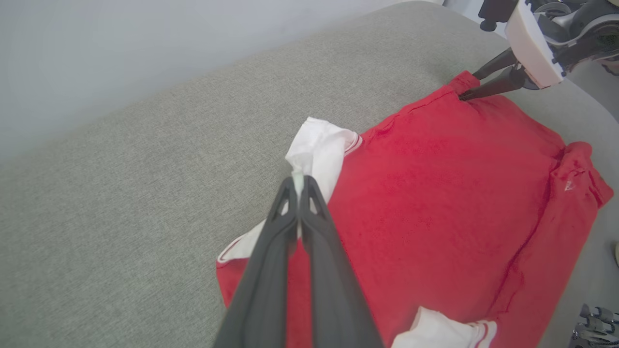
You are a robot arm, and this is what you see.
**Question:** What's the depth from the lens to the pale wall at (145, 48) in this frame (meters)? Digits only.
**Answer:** 0.403

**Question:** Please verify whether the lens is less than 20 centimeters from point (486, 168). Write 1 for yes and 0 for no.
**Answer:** 0

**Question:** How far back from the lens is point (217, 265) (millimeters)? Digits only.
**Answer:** 189

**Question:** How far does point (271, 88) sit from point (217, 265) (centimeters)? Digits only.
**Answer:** 22.5

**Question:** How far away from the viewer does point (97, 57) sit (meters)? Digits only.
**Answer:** 0.367

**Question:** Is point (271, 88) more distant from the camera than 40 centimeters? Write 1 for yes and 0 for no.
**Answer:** 0

